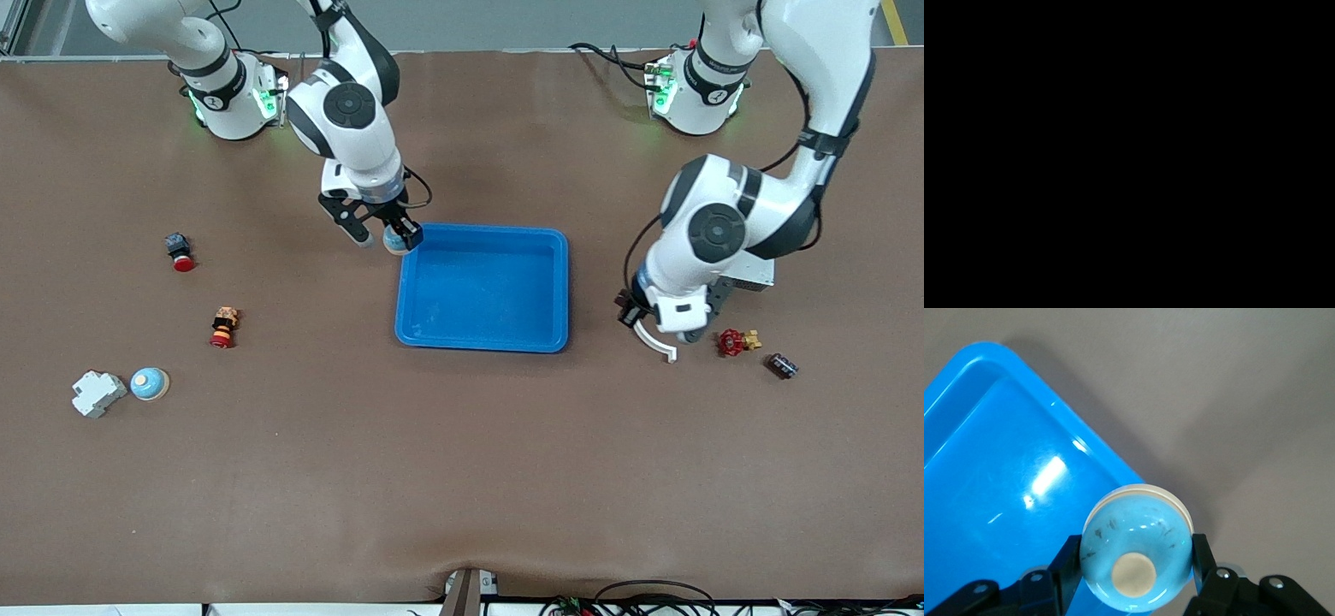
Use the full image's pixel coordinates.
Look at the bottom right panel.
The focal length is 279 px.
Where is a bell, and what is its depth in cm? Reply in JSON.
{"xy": [1139, 540], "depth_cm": 12.7}
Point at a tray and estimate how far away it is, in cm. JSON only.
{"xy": [996, 458], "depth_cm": 25.4}
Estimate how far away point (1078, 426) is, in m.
0.220
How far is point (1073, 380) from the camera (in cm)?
24.5
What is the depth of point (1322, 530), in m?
0.252
